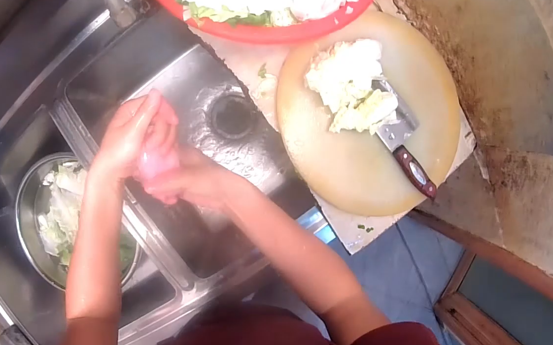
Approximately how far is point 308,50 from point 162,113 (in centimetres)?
26.1

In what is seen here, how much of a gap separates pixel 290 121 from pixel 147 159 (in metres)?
0.22

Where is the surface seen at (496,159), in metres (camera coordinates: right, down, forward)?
(0.438, -0.031, 0.480)

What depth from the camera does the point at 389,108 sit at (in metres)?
0.43

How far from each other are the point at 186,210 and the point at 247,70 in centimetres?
38.8

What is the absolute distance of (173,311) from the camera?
514mm

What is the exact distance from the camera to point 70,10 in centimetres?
37.3

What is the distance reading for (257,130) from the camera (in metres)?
0.77

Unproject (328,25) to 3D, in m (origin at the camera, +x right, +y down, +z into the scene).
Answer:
(0.072, -0.183, 0.346)

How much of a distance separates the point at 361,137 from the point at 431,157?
0.15m

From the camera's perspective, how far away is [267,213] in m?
0.36

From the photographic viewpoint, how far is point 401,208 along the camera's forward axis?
0.51 meters

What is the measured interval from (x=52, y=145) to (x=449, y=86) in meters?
0.88

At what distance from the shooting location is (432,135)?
481mm

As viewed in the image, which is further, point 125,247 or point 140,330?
point 125,247

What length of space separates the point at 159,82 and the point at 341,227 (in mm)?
588

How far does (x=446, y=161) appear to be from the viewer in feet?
1.62

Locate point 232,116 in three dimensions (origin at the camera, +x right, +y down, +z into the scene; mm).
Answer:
(-111, -144, 763)

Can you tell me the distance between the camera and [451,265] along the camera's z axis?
141.0 cm
